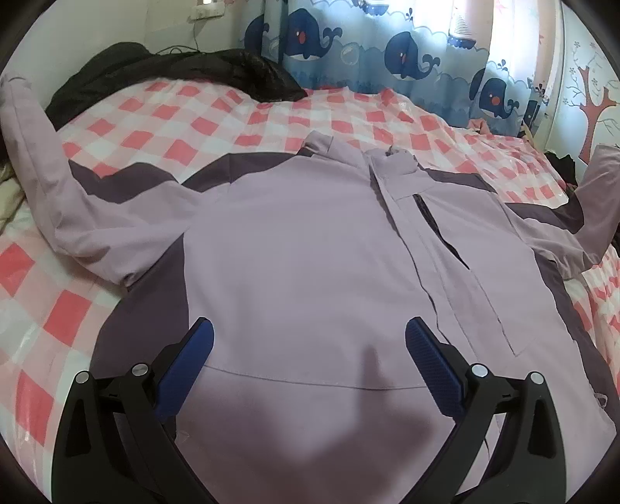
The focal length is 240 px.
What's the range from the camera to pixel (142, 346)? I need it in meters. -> 0.120 m.
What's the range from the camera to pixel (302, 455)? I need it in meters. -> 0.090 m.
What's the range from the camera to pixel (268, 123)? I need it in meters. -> 0.505 m.
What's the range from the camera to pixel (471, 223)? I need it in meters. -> 0.258 m.
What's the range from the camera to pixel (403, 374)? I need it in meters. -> 0.126 m.
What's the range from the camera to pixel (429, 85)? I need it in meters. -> 0.739 m.
